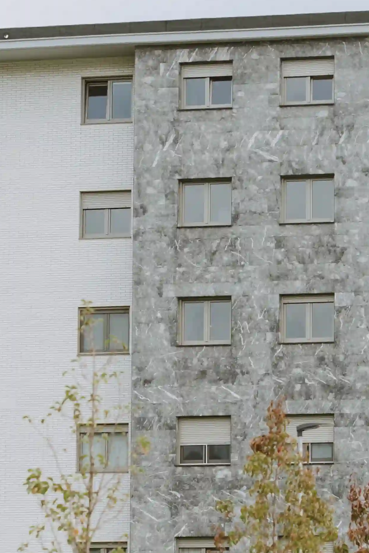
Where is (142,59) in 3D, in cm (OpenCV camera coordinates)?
(-112, -570, 4893)

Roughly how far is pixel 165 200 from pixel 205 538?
28.6 feet

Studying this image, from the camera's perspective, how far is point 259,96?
159 feet

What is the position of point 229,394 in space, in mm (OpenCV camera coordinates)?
(1152, 2984, 47049)

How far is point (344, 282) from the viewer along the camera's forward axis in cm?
4718

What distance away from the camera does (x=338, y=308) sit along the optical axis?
4707cm

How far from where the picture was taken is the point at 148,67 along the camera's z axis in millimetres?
48802

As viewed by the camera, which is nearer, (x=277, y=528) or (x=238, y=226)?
(x=277, y=528)

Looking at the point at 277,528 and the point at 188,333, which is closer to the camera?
the point at 277,528

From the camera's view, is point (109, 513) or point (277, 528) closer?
point (277, 528)

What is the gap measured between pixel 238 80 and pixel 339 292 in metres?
6.21

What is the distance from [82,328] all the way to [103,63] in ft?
108

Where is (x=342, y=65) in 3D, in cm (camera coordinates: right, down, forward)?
(407, -544, 4814)

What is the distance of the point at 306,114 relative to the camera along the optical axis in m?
48.0

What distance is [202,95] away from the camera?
4870 cm

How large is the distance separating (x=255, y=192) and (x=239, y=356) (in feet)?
14.1

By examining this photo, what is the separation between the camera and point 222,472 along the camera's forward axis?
4675cm

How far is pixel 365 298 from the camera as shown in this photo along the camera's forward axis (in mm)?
47084

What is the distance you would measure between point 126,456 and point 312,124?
9.78 meters

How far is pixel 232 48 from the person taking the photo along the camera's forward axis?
48.7m

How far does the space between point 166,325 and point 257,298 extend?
2436 mm
